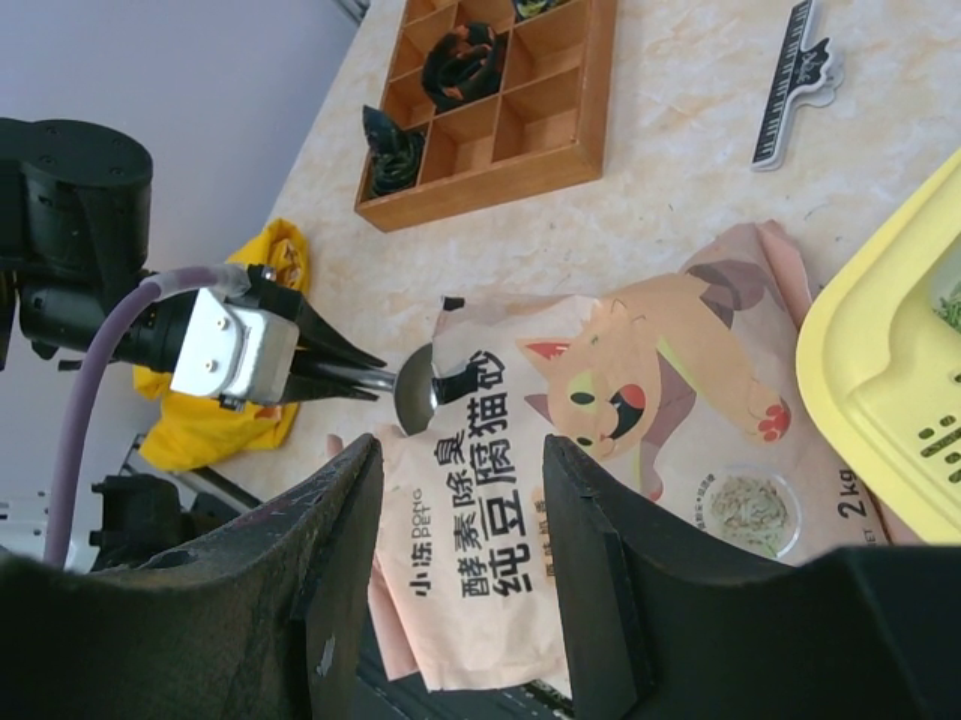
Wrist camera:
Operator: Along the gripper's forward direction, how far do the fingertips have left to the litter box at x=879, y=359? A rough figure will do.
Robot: ~3 inches.
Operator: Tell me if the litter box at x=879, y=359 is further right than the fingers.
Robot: Yes.
